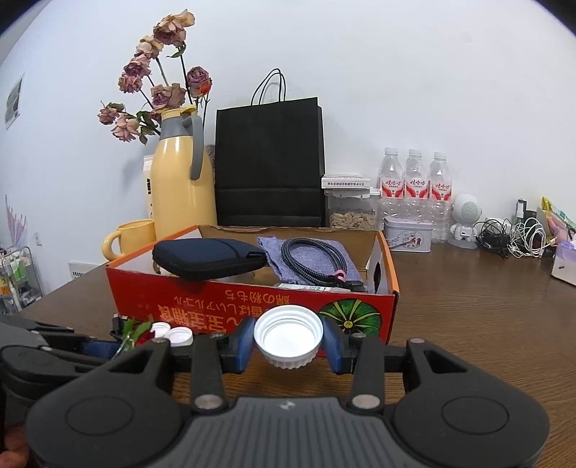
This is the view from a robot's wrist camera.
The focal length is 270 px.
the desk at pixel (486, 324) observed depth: 25.5cm
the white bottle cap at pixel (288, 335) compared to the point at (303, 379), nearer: the white bottle cap at pixel (288, 335)
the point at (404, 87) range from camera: 52.9cm
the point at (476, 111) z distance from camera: 49.4cm
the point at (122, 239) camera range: 49.9cm
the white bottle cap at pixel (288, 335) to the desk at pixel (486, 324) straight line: 27.5cm
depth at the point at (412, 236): 52.3cm
